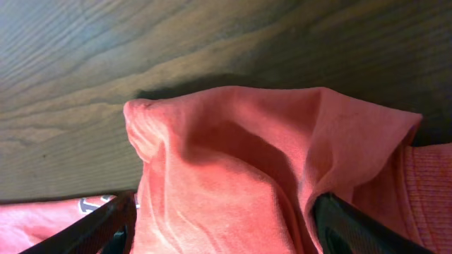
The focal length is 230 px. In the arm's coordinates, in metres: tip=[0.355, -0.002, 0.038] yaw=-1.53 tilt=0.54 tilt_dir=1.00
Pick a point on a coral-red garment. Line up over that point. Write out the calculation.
Coral-red garment: at (247, 149)
Going straight down, the gripper lands at: (243, 190)
Error right in the image ≈ -0.003 m
Error up in the image ≈ 0.018 m
Image right, in the arm's axes = (cos(yaw), sin(yaw)) = (cos(-1.53), sin(-1.53)) = (0.041, -0.999)
Image up, in the arm's axes = (-sin(yaw), cos(yaw)) = (0.999, 0.041)
Move = error right * image right + error up * image up = -0.003 * (0.041, -0.999) + 0.018 * (0.999, 0.041) = (0.018, 0.004) m
New position = tip + move = (0.355, -0.002) + (0.018, 0.004) = (0.373, 0.002) m
Distance to move = sqrt(0.018^2 + 0.004^2) = 0.018 m
Lined up before moving (within 0.02 m)? 0.018 < 0.02, so yes
